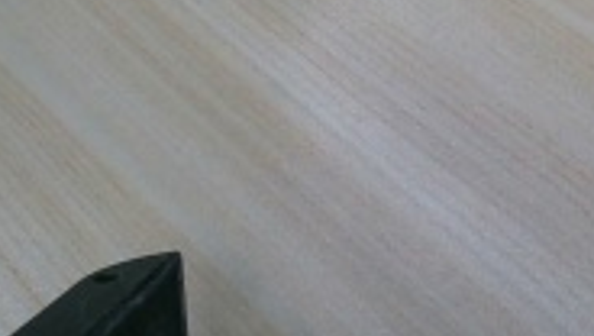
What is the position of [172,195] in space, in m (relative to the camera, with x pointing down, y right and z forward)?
(0.005, -0.021, 0.126)

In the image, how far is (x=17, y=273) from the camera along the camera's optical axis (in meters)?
0.122

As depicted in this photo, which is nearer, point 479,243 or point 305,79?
point 479,243

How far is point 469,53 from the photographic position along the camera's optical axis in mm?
132

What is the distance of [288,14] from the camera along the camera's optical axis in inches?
5.56

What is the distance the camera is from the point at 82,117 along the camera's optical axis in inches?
5.33

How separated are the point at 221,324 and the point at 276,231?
0.059 feet

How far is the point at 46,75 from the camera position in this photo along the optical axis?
0.463 ft

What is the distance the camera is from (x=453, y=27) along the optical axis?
13.5cm

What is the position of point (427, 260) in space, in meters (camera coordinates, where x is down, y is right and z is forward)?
(0.015, 0.022, 0.113)

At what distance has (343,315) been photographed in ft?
0.365

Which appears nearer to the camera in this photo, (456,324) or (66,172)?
(456,324)

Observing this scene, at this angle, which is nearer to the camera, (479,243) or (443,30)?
(479,243)

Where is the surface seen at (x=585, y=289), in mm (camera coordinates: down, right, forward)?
(20, 47, 107)

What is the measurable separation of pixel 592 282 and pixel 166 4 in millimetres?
96

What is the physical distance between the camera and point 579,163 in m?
0.118

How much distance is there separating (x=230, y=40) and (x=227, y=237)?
41mm

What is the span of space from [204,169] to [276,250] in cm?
2.0

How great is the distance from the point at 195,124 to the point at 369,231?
3.8 centimetres

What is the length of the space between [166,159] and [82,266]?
2.3 centimetres

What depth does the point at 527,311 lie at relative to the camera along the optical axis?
0.107 meters
